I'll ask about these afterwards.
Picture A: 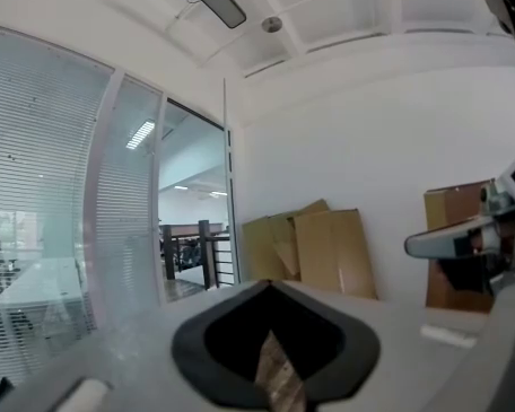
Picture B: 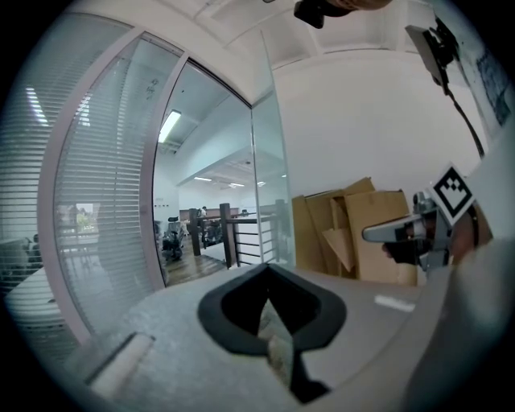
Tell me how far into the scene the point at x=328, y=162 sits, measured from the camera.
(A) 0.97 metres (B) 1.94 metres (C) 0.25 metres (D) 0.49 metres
A
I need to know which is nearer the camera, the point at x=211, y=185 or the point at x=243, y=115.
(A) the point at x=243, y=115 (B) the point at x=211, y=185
A
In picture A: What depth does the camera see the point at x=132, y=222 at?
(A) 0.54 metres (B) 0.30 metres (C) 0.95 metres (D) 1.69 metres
C
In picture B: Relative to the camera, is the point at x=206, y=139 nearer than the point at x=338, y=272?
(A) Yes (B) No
B
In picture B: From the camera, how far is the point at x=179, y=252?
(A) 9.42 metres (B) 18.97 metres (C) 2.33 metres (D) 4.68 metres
C
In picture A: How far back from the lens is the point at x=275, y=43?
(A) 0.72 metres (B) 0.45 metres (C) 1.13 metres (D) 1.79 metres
D
